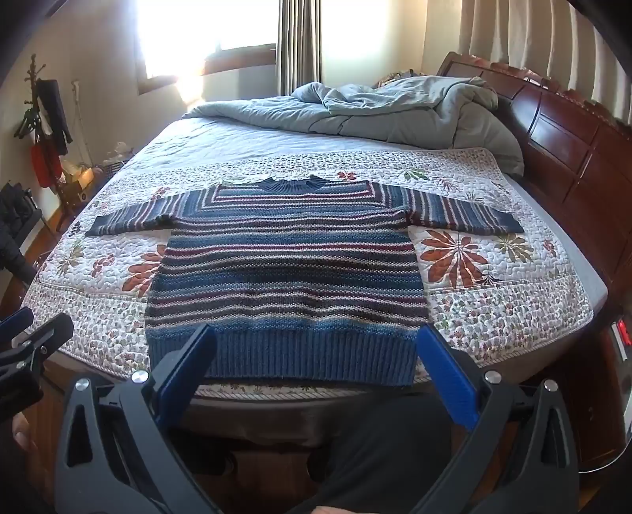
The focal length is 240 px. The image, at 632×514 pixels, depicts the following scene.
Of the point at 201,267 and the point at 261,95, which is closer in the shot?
the point at 201,267

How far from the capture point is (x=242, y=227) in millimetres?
479

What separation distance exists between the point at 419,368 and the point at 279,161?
745 millimetres

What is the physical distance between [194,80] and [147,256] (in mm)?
2091

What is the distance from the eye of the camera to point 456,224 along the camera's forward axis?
0.487 m

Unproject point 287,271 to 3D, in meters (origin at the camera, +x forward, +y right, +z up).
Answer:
(0.401, -0.052, -0.019)

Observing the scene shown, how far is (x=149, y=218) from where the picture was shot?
1.678ft

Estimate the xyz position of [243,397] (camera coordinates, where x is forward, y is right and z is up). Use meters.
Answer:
(0.269, -0.099, -0.180)

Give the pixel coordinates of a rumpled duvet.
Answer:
[395, 107]

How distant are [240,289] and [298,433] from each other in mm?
260

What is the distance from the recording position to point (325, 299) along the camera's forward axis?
1.205 ft

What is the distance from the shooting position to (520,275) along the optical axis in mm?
395

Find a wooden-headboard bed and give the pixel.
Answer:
[561,131]

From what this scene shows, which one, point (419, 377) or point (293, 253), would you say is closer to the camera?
point (419, 377)

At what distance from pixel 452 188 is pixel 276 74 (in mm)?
1768

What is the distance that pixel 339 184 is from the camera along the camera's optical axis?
59.6 cm

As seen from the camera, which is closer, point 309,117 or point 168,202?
point 168,202

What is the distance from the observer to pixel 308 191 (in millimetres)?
585

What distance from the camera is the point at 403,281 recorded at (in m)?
0.384
